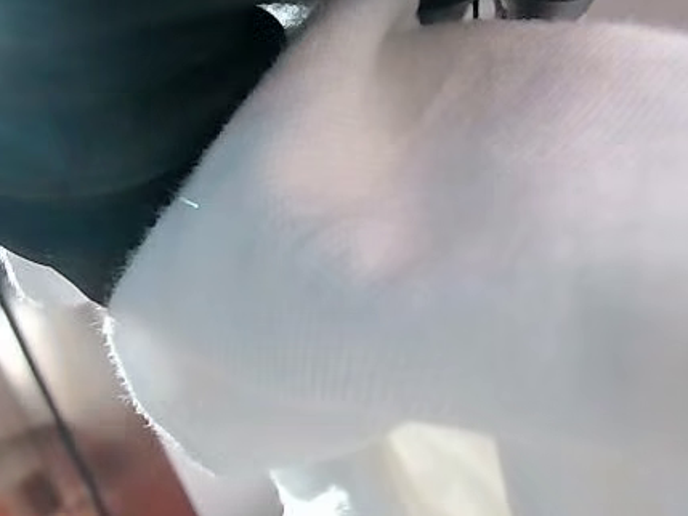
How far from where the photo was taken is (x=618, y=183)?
5.7cm

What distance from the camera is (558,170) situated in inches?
2.30

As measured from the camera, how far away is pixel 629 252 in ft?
0.179

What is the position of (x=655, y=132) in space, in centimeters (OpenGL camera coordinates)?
(3.4, 1.4, -5.7)

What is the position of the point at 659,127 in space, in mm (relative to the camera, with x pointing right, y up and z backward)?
(34, 14, -57)

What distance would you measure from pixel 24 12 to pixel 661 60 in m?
0.065

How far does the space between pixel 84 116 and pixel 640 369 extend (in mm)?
63

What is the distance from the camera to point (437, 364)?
55 mm

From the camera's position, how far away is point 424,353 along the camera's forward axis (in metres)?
0.054

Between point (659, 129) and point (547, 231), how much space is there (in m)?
0.016

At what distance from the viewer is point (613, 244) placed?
5.5 centimetres

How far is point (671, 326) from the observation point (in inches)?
2.05

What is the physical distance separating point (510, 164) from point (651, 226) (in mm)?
16

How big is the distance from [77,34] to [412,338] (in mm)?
44

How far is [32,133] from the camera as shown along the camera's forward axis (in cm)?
5.6

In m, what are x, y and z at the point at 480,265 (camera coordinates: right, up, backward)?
(0.015, -0.001, -0.056)

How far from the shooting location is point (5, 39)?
0.048 metres

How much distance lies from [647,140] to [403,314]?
0.108 feet
